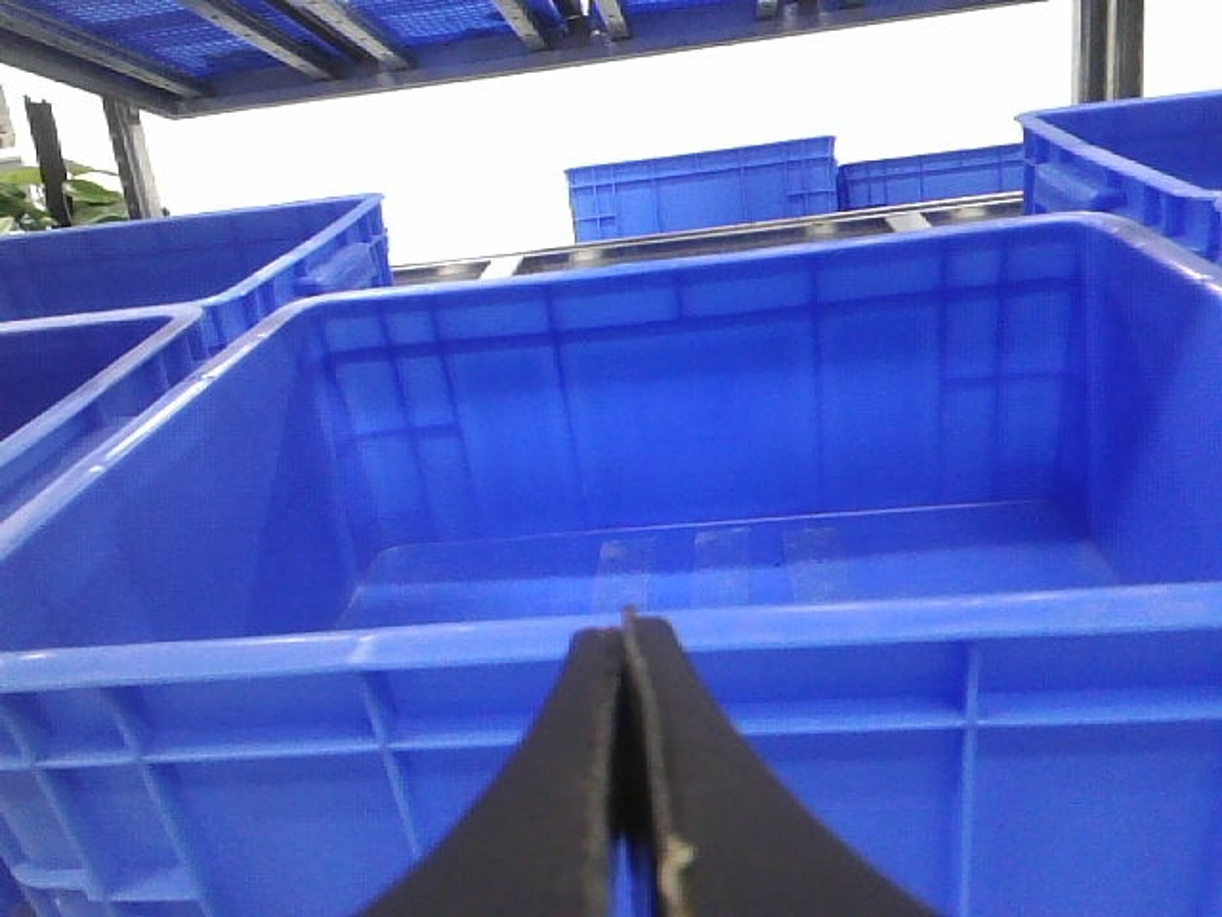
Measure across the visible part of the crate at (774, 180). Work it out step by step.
Actual size ~ 39.7 cm
Opposite edges: (571, 206), (836, 173)
Size in pixels = sqrt((836 - 571)**2 + (206 - 173)**2) = 267 px
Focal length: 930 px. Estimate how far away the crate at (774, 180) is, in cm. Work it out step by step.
Distance from the camera = focal length * actual size / size in pixels = 930 * 39.7 / 267 = 138.3 cm
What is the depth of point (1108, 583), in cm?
44.4
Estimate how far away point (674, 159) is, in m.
1.393
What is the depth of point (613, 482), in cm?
53.0
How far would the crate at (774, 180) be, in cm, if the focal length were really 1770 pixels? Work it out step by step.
Distance from the camera = focal length * actual size / size in pixels = 1770 * 39.7 / 267 = 263.2 cm
